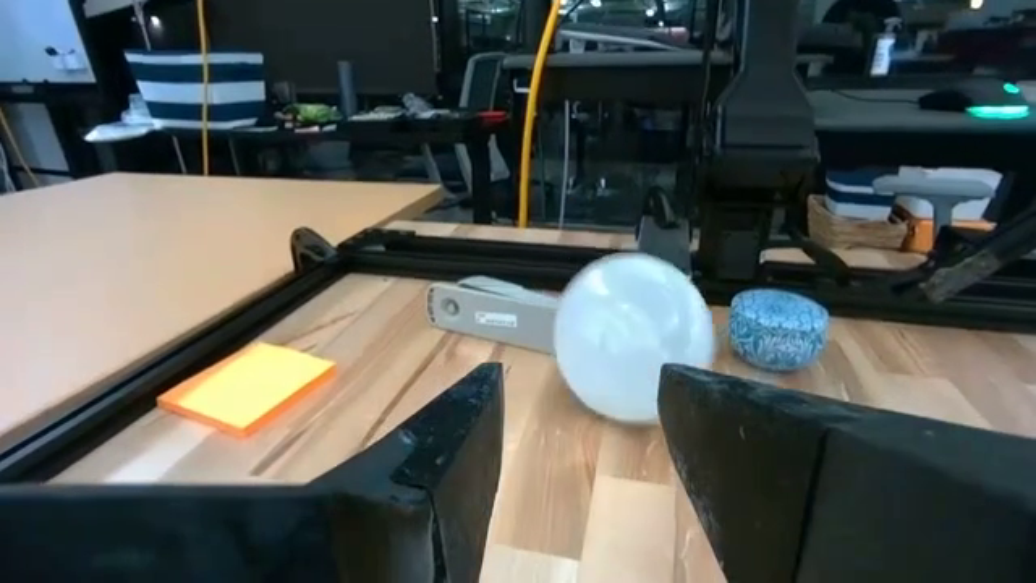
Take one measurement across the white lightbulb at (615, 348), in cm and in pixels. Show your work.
True size ≈ 8.9 cm
Edges: (574, 393), (685, 275)
Size in the image = √((685 − 574)² + (393 − 275)²) = 162 px
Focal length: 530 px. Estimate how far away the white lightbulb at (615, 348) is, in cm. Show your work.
Distance = focal length × true size ÷ size in the image = 530 × 8.9 ÷ 162 = 29.1 cm
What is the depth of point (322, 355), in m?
0.378
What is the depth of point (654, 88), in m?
0.748
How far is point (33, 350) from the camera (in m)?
0.395
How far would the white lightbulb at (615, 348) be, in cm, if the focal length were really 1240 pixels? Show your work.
Distance = focal length × true size ÷ size in the image = 1240 × 8.9 ÷ 162 = 68.1 cm
